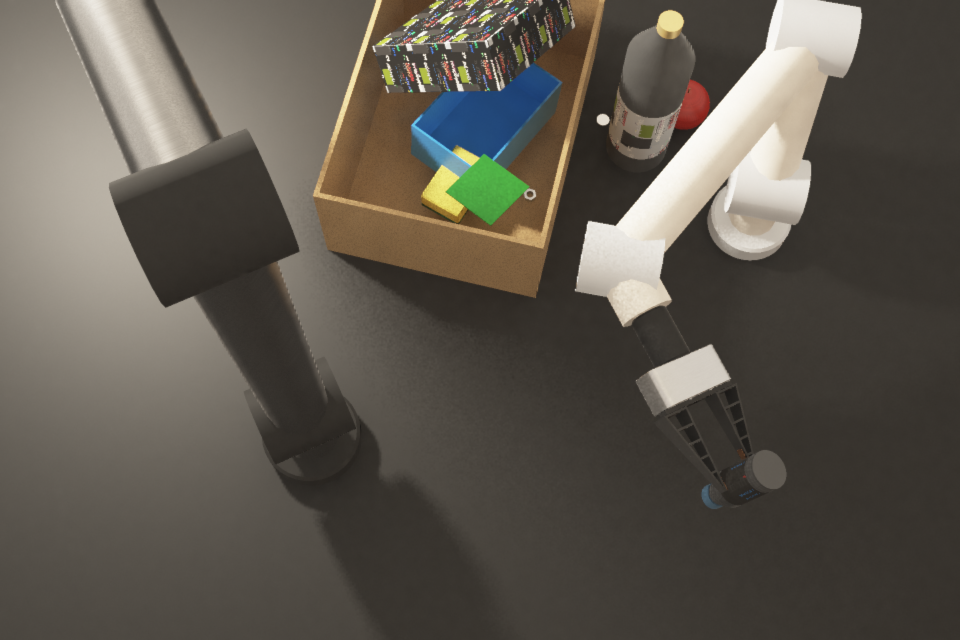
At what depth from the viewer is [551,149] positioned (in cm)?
170.8

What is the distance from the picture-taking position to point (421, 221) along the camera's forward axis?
1.485 metres

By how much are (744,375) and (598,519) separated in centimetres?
28.4

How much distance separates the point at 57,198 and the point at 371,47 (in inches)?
19.71

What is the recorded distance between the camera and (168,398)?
1.575m

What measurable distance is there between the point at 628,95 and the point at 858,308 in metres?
0.442

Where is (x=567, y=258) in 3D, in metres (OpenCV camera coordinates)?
(0.123, -0.086, 1.652)

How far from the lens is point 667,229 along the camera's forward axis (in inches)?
54.99

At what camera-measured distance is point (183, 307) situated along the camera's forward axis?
5.315 feet

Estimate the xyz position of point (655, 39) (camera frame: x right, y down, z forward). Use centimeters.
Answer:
(21.6, -34.5, 144.6)

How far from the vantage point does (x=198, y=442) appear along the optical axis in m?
1.555

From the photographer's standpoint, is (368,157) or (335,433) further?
(368,157)

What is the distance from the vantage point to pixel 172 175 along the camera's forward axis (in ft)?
2.694

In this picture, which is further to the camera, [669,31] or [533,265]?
[533,265]

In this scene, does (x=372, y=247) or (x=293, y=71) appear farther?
(x=293, y=71)

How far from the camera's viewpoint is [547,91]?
1.671 metres

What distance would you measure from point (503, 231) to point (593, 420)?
299 mm
